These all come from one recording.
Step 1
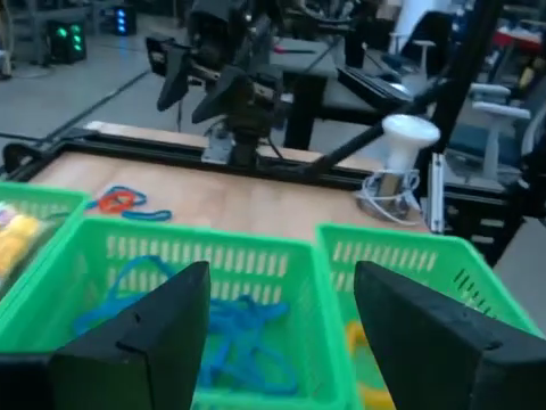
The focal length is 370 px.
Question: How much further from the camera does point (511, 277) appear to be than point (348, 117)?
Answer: 85.6 centimetres

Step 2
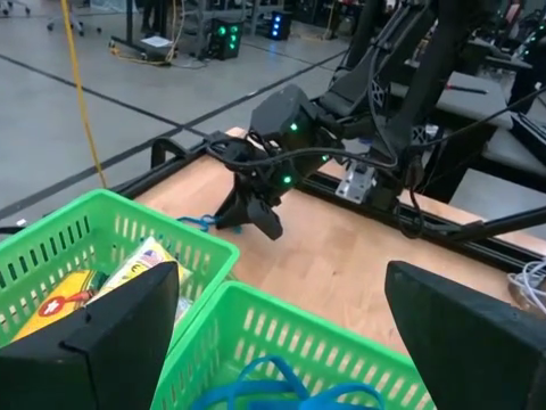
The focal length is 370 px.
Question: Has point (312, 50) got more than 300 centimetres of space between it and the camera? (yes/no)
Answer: yes

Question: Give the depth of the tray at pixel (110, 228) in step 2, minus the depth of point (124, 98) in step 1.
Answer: -323.4 centimetres

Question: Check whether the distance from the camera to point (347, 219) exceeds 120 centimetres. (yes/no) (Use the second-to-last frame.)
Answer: no

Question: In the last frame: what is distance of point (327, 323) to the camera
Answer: 19.5 centimetres

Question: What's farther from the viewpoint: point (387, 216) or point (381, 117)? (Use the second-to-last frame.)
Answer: point (381, 117)

